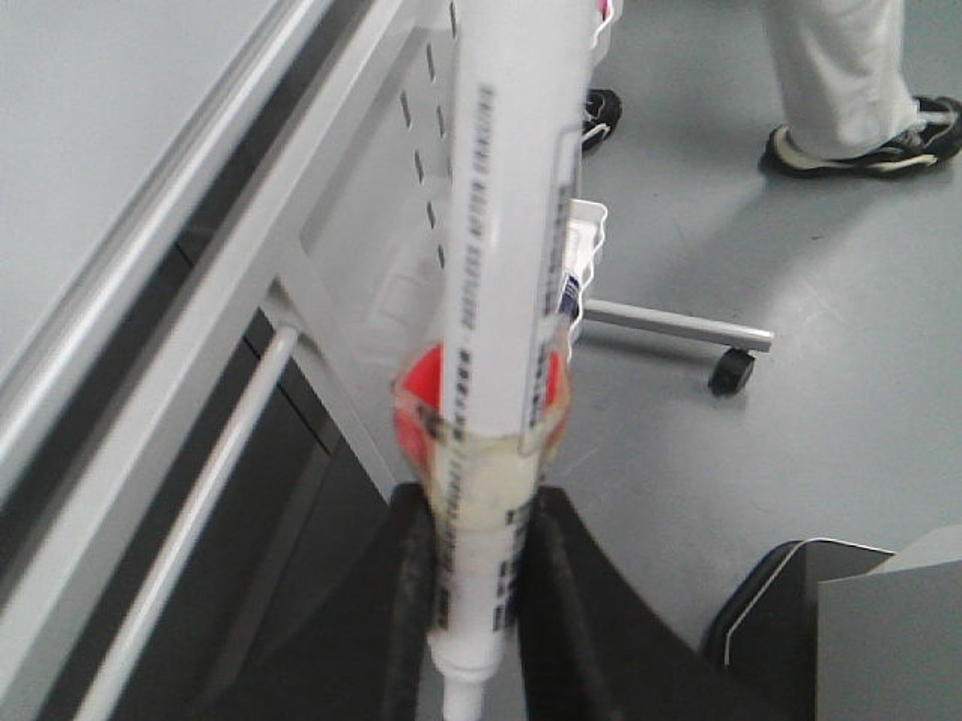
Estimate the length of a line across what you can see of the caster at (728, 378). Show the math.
Actual span ≈ 7.8 cm
Edges: (720, 396), (743, 350)
Span in the image = √((743 − 720)² + (396 − 350)²) = 51 px
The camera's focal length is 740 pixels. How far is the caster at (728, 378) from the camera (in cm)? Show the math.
Depth = focal length × actual span / span in the image = 740 × 7.8 / 51 = 113.2 cm
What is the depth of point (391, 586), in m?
0.083
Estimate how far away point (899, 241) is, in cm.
120.9
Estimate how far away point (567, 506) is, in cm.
10.6
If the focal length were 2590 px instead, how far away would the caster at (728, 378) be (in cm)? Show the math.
Depth = focal length × actual span / span in the image = 2590 × 7.8 / 51 = 396.1 cm
